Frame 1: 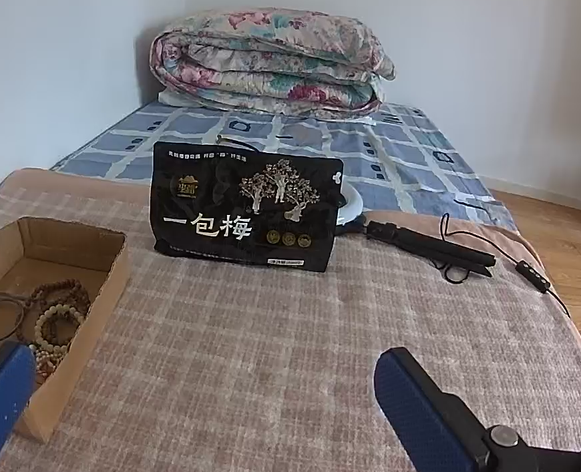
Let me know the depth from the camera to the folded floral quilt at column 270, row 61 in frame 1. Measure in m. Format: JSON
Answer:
{"estimate_m": 1.155}
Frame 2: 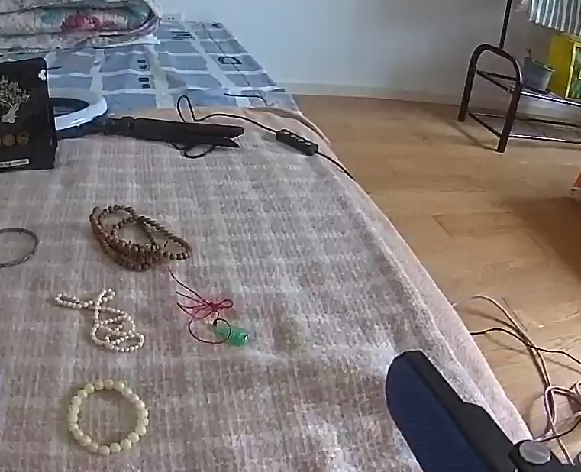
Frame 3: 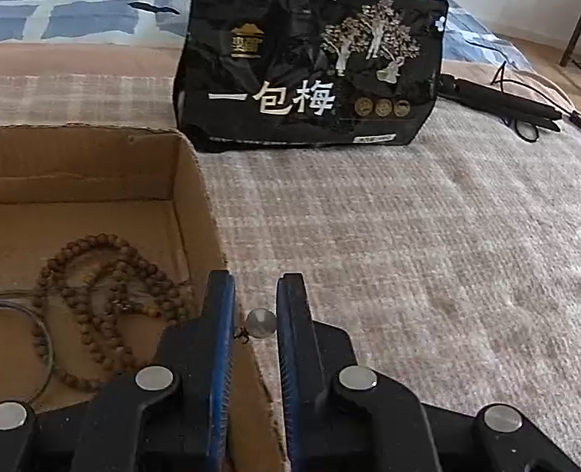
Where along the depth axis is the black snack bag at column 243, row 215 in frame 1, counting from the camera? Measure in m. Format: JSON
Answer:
{"estimate_m": 0.512}
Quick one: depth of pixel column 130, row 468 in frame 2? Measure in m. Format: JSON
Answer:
{"estimate_m": 0.265}
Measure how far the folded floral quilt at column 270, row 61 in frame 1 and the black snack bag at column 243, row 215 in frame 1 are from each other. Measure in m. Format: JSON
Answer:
{"estimate_m": 0.812}
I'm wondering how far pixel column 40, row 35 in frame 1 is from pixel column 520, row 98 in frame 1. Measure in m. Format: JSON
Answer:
{"estimate_m": 1.841}
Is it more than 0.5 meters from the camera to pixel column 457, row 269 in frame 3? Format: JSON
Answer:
{"estimate": false}
